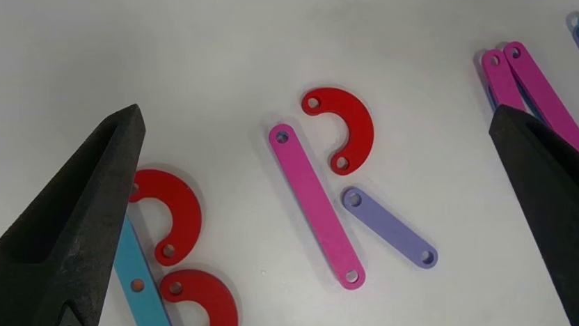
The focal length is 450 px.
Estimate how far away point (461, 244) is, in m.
0.35
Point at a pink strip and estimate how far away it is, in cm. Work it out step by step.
Location: (288, 150)
Endpoints: (275, 126), (357, 287)
Size in pixels = sqrt((357 - 275)^2 + (287 - 126)^2) = 181 px
Real size: about 13.2 cm
Depth = focal length * real size / size in pixels = 450 * 13.2 / 181 = 32.8 cm
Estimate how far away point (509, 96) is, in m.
0.36
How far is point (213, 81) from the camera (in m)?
0.34
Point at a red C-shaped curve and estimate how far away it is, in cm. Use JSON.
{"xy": [326, 99], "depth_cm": 34.7}
